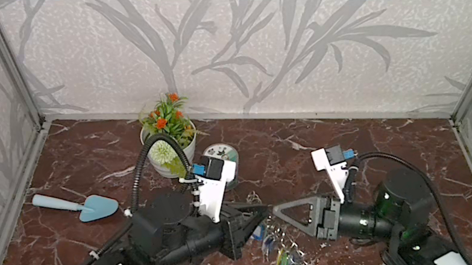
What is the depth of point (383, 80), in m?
1.21
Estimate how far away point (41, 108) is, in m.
1.26
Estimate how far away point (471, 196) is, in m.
1.08
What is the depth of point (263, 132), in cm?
121.4
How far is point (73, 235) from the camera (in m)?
1.01
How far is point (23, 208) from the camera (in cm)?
104.9
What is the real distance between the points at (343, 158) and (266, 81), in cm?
55.0
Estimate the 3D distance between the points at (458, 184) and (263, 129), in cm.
51.2
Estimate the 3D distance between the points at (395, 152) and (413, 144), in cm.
6.1
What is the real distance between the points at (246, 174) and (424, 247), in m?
0.54
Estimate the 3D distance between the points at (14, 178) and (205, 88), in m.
0.56
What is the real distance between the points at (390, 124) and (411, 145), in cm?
8.6
